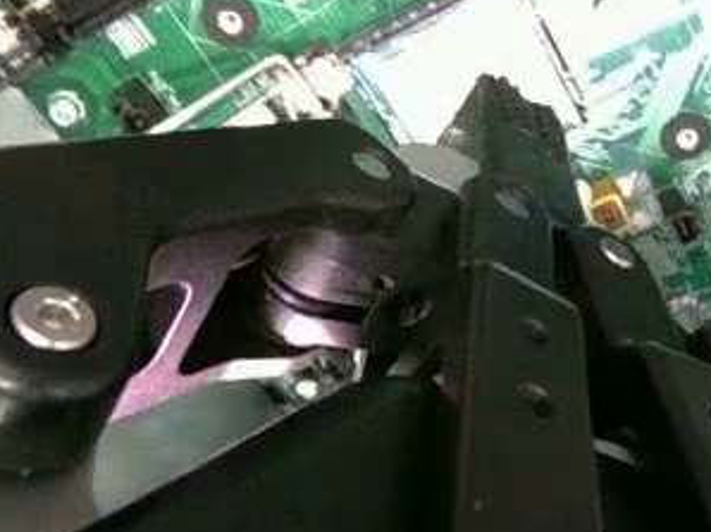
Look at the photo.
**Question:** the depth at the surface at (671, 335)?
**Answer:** about 0.115 m

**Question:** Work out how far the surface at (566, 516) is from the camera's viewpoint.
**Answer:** about 0.072 m

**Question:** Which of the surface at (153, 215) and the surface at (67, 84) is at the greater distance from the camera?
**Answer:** the surface at (67, 84)

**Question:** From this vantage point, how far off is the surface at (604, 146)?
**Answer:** about 0.214 m

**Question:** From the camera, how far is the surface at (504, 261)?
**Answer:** about 0.106 m

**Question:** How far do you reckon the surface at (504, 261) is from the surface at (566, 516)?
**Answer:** about 0.039 m

